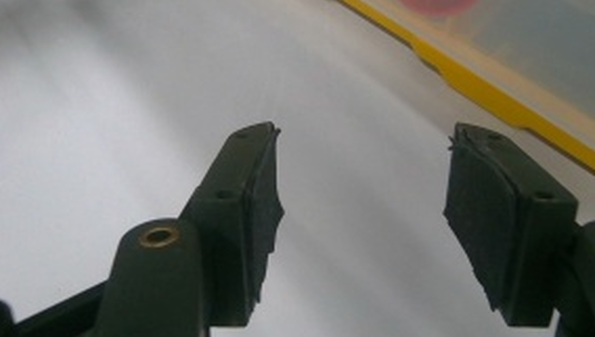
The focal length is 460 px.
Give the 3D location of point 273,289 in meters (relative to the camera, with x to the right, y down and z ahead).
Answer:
(-0.011, 0.061, 0.232)

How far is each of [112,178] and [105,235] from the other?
0.119ft

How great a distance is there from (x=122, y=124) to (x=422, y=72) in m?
0.194

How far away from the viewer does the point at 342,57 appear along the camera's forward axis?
29.9 centimetres

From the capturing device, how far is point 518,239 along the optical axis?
75mm

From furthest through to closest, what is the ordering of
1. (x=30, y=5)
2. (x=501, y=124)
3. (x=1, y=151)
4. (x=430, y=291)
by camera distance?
(x=30, y=5) > (x=1, y=151) > (x=501, y=124) > (x=430, y=291)

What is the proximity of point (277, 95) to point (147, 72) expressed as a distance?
0.096 m

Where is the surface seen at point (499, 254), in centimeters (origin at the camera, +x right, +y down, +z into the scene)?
(3.6, 1.5, 8.0)

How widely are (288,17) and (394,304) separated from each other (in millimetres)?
211

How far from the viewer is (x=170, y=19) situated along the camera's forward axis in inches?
13.50

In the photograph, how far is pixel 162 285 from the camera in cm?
6.2

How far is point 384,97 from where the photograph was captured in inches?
10.93

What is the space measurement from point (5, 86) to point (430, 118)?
0.965 feet

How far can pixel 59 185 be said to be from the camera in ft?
0.929

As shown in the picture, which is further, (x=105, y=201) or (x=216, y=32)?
(x=216, y=32)

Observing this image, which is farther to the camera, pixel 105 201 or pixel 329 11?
pixel 329 11

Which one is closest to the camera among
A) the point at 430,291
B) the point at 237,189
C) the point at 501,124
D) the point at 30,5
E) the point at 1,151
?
the point at 237,189

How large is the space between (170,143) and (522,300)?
24.2 centimetres

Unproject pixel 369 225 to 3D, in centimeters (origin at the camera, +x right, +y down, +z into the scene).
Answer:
(3.9, 3.0, 24.0)

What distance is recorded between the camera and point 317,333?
219 mm

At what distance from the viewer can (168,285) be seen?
62 mm

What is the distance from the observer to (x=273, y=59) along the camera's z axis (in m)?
0.308
